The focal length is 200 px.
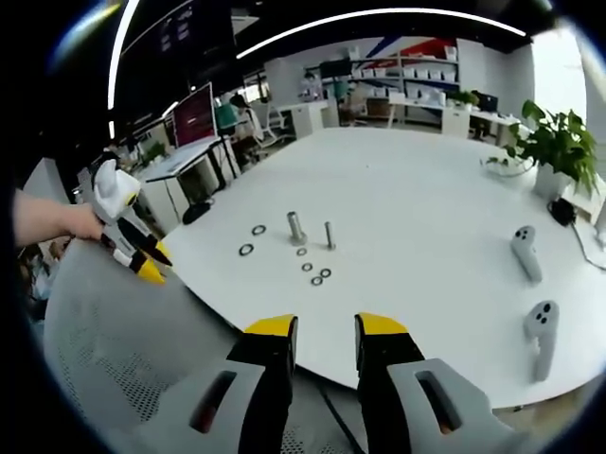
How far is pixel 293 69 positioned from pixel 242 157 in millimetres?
3791

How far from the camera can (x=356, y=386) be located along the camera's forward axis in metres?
0.178

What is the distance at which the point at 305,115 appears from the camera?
3159 millimetres

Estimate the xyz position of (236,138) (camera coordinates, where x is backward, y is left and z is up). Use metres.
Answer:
(-2.540, 1.170, 1.291)

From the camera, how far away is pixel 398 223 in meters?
0.388

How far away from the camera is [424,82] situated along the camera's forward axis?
332.1 centimetres

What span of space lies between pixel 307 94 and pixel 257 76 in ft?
6.110

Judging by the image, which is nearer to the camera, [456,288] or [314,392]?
[314,392]

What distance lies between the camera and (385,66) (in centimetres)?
357.8

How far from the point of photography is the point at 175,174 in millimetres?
527

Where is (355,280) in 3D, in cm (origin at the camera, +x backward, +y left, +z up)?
(-30.5, -6.1, -8.4)

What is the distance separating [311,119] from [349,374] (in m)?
3.641

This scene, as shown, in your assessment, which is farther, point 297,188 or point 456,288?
point 297,188

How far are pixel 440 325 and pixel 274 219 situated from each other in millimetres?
407

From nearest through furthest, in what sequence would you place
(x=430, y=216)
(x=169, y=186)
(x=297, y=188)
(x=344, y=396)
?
1. (x=344, y=396)
2. (x=430, y=216)
3. (x=297, y=188)
4. (x=169, y=186)

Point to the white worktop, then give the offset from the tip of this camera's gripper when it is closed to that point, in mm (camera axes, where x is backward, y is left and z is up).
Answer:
[426,189], offset (-341, -278, 155)

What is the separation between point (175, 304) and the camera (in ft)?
1.031

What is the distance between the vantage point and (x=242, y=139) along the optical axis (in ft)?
8.360
